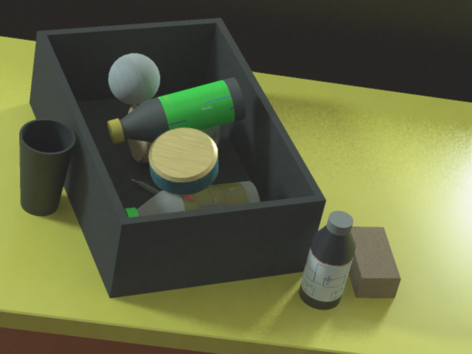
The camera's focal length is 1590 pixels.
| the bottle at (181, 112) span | 0.2 metres |
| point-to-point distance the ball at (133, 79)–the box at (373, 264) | 0.4 metres |
